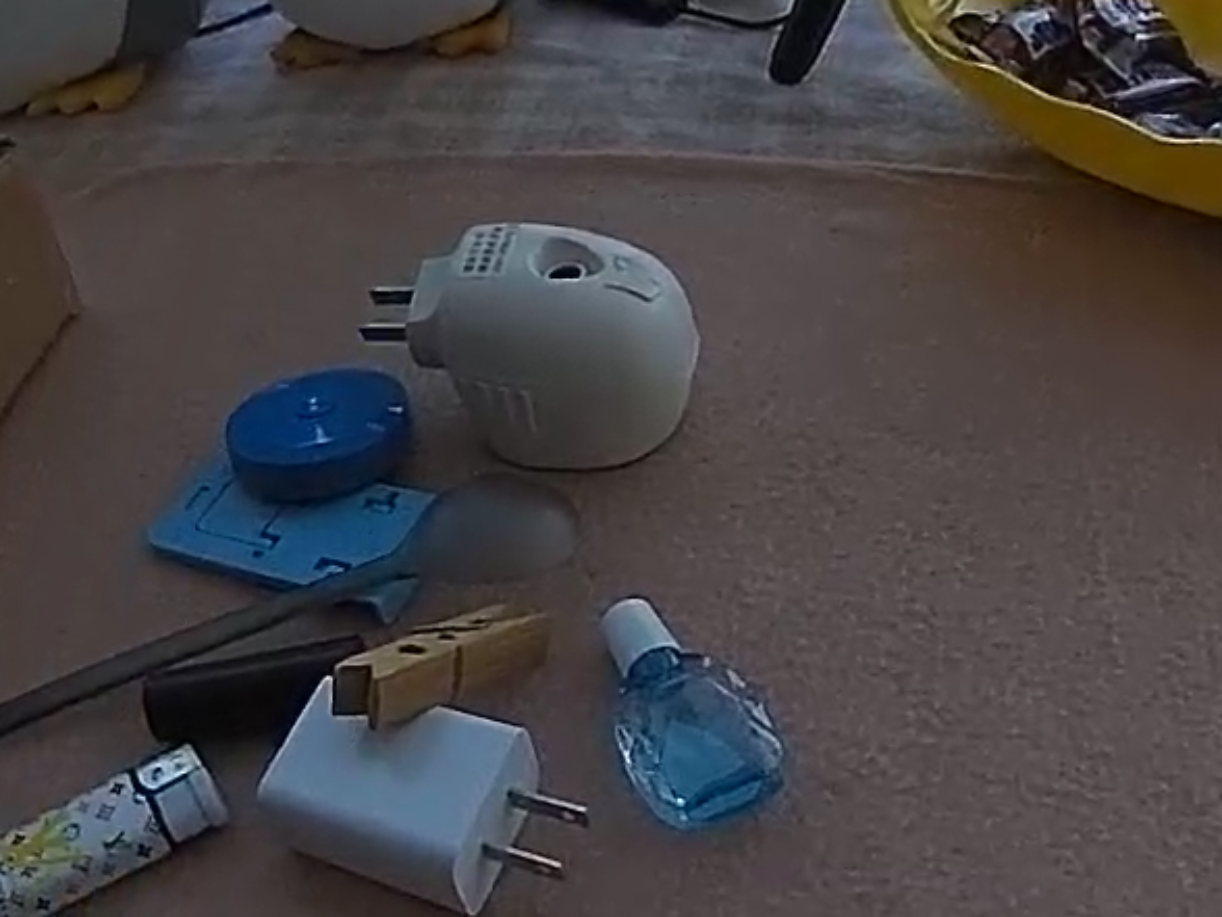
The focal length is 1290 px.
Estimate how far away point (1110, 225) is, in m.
0.388
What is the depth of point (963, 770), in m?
0.262
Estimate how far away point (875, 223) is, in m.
0.394
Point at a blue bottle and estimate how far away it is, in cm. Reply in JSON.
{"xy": [695, 739], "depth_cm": 26.1}
